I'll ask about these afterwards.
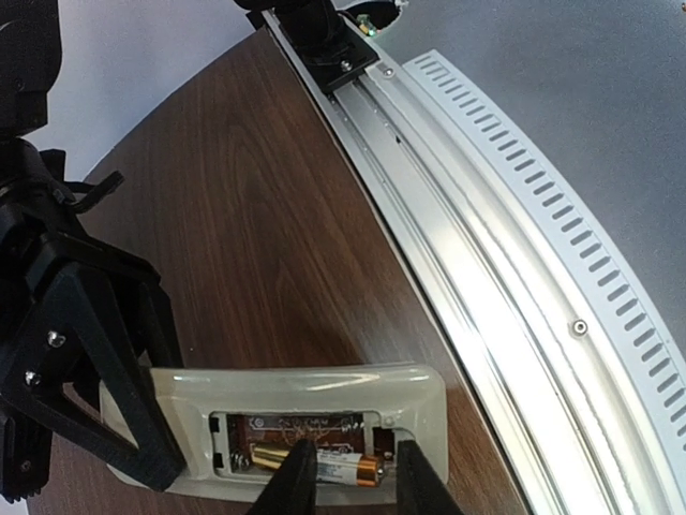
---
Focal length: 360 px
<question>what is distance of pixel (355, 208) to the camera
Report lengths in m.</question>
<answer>0.278</answer>
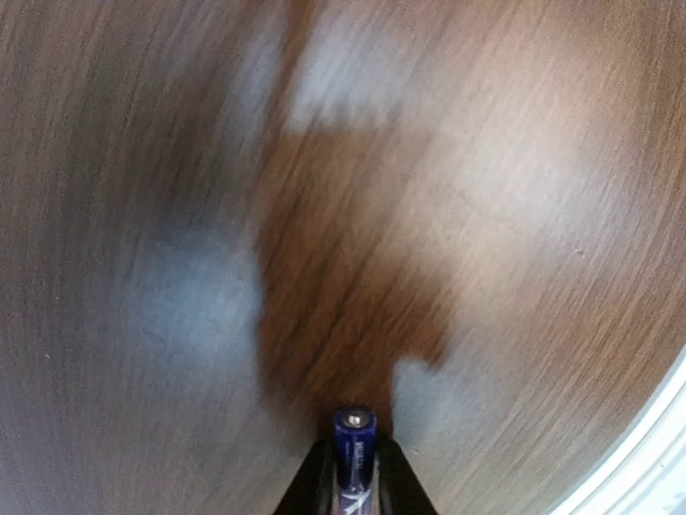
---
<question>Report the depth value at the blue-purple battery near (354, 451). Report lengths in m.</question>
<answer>0.082</answer>
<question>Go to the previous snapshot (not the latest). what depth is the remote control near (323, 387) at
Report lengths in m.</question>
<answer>0.107</answer>
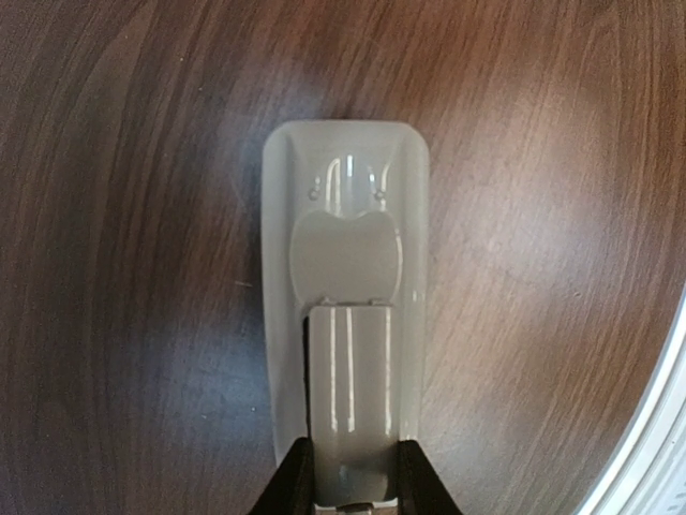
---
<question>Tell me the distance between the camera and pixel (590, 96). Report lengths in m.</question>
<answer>0.113</answer>
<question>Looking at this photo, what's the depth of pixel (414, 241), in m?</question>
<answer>0.098</answer>
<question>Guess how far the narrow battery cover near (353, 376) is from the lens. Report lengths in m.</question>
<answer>0.088</answer>
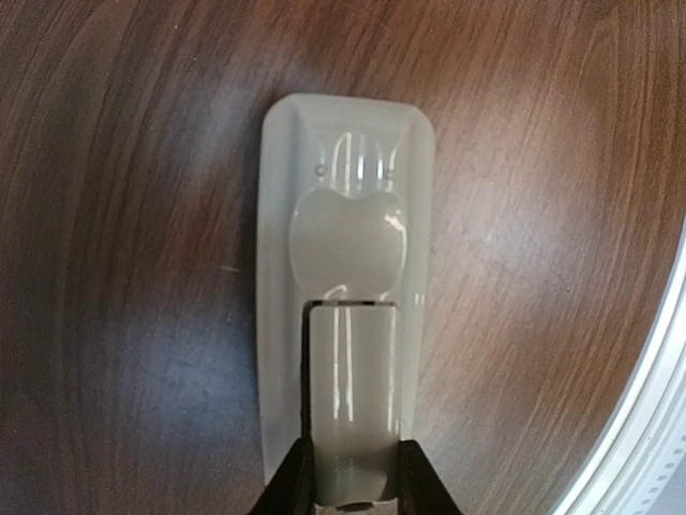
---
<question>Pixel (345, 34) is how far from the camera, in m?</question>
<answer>0.101</answer>
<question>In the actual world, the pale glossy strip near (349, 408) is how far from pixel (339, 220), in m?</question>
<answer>0.047</answer>
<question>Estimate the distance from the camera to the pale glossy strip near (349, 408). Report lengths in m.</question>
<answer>0.087</answer>
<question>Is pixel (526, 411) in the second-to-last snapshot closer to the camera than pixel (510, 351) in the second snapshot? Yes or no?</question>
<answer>No.</answer>
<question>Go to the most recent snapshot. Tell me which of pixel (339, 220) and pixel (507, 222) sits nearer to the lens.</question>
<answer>pixel (339, 220)</answer>
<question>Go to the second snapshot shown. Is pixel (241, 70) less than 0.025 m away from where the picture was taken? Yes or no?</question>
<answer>No.</answer>
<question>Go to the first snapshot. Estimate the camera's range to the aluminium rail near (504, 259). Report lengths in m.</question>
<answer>0.222</answer>
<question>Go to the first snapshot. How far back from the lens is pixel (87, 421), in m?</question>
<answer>0.098</answer>
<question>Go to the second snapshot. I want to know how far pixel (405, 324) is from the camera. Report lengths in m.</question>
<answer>0.078</answer>
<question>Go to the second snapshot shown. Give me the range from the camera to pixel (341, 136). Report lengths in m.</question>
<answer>0.065</answer>
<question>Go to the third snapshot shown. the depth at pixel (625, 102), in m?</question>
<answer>0.114</answer>
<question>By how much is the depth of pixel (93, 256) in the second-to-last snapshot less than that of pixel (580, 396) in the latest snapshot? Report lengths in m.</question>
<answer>0.025</answer>
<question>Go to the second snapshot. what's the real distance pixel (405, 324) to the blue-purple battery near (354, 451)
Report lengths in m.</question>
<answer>0.035</answer>
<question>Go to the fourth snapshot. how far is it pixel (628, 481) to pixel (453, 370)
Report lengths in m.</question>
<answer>0.178</answer>
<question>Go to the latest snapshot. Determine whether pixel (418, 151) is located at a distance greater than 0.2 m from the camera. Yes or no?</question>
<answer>No.</answer>
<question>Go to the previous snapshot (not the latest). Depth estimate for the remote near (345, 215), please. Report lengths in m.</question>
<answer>0.094</answer>
